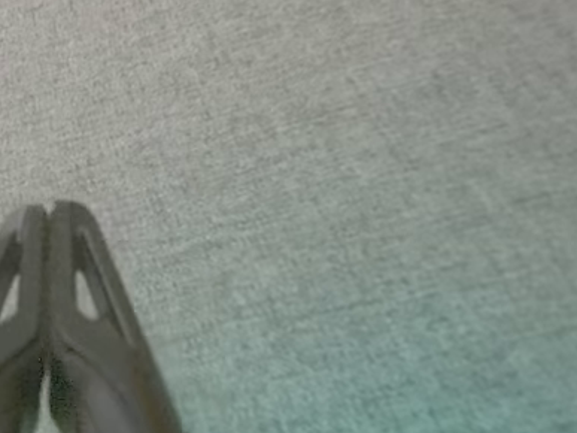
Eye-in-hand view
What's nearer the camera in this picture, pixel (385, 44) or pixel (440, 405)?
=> The nearer one is pixel (440, 405).
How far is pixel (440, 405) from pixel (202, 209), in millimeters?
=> About 52 mm apart.
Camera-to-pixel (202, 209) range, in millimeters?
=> It's about 146 mm away.
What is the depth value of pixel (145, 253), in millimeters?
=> Maybe 141 mm.
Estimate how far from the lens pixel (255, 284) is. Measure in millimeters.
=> Depth: 137 mm.
